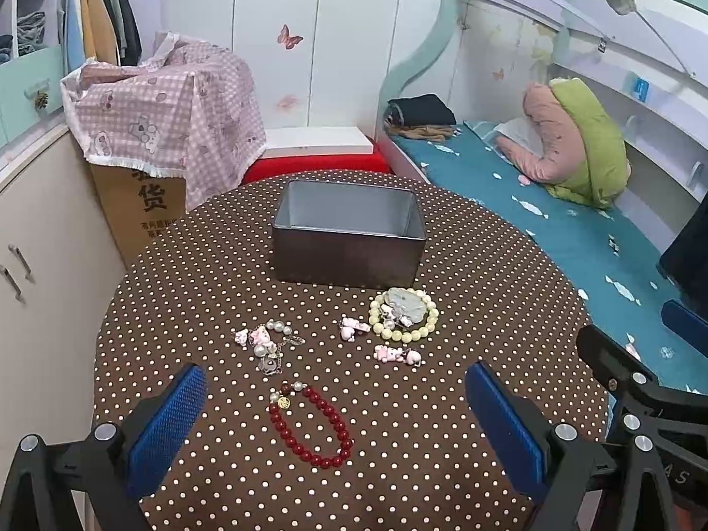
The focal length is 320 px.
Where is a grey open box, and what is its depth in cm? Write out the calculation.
Pixel: (348, 238)
Edges: (272, 228), (426, 241)
Size in pixels = √((426 - 272)² + (241 - 228)²) = 155 px
True size ≈ 14.4 cm
Depth = focal length · true size / size in pixels = 320 · 14.4 / 155 = 29.7 cm
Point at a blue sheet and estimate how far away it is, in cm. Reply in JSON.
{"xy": [571, 238], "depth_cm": 99.5}
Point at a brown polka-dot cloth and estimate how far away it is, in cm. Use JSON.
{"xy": [286, 498], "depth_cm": 18.3}
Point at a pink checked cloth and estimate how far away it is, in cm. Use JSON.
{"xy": [167, 120], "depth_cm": 74.5}
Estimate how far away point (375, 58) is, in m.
1.412
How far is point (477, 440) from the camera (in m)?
0.221
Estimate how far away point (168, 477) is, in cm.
17.9
